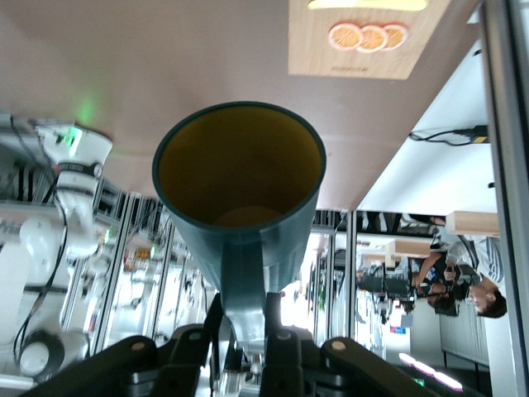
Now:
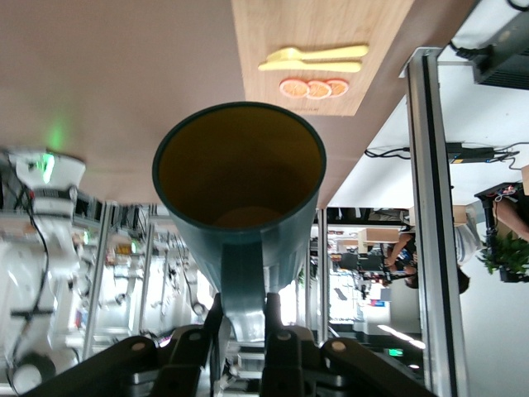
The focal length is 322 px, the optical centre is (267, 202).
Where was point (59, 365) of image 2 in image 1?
[69, 348]
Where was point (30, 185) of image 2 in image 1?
[56, 159]
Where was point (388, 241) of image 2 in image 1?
[418, 254]
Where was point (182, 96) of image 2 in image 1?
[219, 51]
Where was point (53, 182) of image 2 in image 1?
[78, 156]
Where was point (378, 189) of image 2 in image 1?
[414, 188]
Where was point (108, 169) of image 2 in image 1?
[135, 151]
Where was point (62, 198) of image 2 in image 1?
[86, 174]
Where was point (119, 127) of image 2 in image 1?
[150, 94]
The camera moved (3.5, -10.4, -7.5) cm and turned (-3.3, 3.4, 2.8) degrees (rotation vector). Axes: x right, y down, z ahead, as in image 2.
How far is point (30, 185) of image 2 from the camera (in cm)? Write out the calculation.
Same point in image 1: (56, 159)
Lens distortion: small
With the camera's turn undone = (56, 159) rotated by (3.3, -3.4, -2.8) degrees = (23, 149)
Shift in y = 149 - 185 = -36 px
Pixels from centre = 149 - 202 = -53 px
Depth = (focal length · move down - pixels from centre · move ahead) / shift = (322 · (-10.4) - (-53) · (-7.5)) / (-36) = (-3348.8 - 397.5) / (-36) = -3746.3 / (-36) = 104.1 cm
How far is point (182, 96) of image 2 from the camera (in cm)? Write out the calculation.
Same point in image 1: (219, 51)
Lens distortion: small
With the camera's turn undone = (219, 51) rotated by (3.3, -3.4, -2.8) degrees = (189, 29)
Shift in y = 29 - 96 = -67 px
Pixels from centre = 29 - 202 = -173 px
Depth = (focal length · move down - pixels from centre · move ahead) / shift = (322 · (-10.4) - (-173) · (-7.5)) / (-67) = (-3348.8 - 1297.5) / (-67) = -4646.3 / (-67) = 69.3 cm
